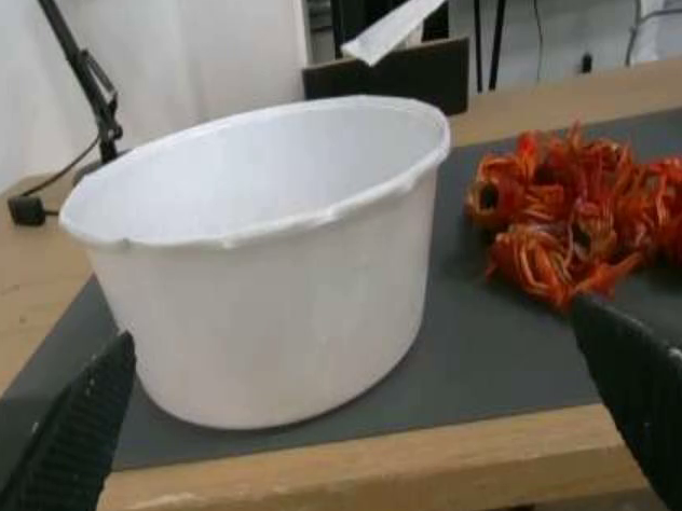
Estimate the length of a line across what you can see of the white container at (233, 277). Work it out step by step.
True size ~ 16.8 cm
Edges: (116, 317), (432, 212)
Size in pixels = sqrt((432 - 116)**2 + (317 - 212)**2) = 333 px
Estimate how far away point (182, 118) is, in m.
0.871
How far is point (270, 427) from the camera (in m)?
0.272
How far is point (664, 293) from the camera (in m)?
0.314
